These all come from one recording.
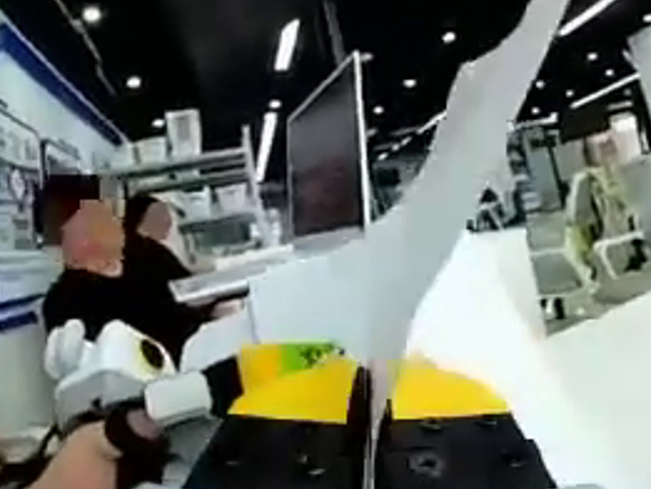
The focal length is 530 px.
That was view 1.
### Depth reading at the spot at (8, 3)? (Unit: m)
Roughly 2.65m

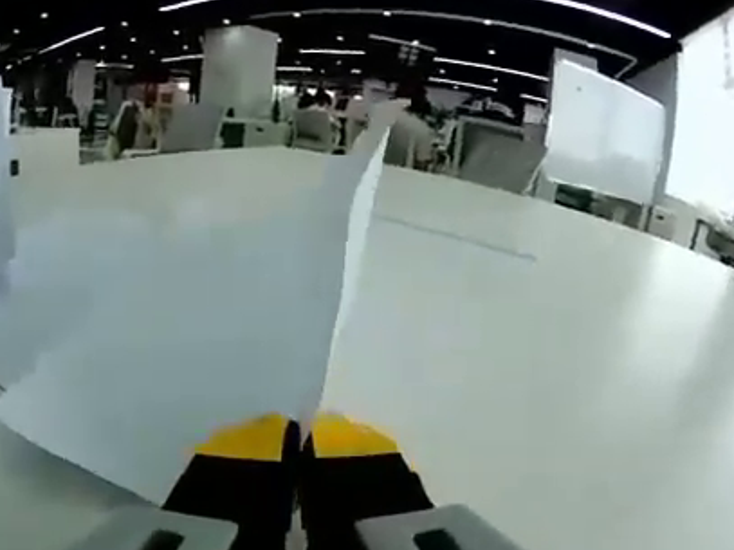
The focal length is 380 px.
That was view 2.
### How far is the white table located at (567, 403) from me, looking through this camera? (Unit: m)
Roughly 0.17m

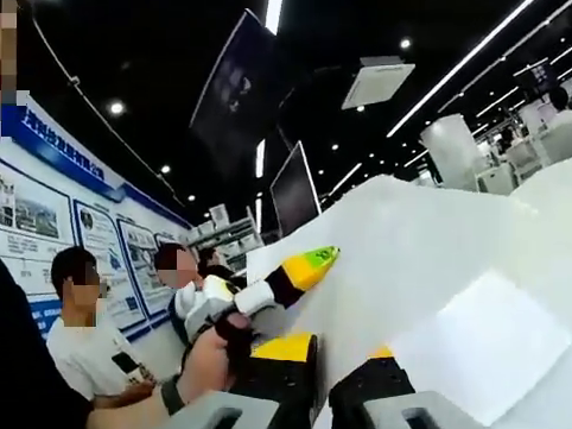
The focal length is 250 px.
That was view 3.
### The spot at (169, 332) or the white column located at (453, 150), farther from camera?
The white column located at (453, 150)

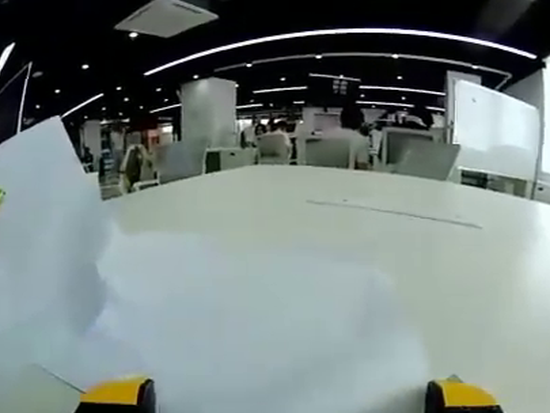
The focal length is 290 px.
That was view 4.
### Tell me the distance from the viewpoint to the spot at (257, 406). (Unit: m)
Roughly 0.10m

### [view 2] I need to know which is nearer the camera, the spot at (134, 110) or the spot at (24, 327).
The spot at (24, 327)

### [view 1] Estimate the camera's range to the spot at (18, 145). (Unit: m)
Roughly 2.76m

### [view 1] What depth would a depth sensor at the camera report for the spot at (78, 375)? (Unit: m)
Roughly 0.29m

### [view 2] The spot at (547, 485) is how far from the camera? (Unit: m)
Roughly 0.12m

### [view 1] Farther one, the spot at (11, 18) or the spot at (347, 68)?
The spot at (11, 18)

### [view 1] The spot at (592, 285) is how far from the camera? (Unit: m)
Roughly 2.17m

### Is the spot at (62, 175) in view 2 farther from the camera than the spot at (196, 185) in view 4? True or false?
False

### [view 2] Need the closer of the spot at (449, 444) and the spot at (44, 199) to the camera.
The spot at (449, 444)

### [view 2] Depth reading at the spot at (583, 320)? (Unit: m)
Roughly 0.27m

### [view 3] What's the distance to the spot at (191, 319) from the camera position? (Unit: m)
Roughly 0.24m

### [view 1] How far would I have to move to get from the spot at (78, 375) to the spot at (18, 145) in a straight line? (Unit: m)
Roughly 3.06m

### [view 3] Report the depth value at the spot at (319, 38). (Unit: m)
Roughly 2.28m

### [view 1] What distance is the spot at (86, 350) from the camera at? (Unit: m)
Roughly 0.31m

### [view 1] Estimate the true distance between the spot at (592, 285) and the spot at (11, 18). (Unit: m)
Roughly 3.64m

